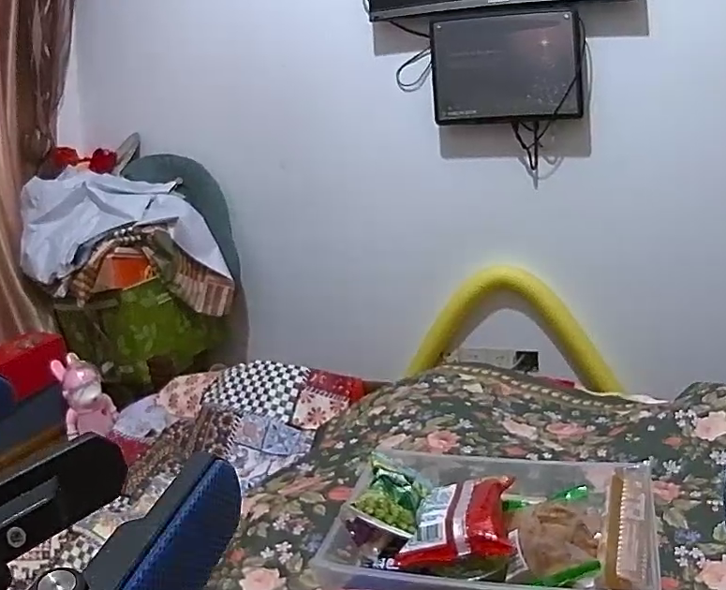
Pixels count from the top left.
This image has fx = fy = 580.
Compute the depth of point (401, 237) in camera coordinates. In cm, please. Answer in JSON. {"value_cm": 170.4}
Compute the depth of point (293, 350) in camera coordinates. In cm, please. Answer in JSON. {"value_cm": 198.3}
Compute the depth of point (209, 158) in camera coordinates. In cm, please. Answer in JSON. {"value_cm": 190.5}
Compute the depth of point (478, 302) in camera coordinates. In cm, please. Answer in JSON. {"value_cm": 165.7}
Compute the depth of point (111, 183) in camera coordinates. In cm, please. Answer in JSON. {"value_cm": 182.8}
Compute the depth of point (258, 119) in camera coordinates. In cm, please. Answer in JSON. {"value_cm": 179.1}
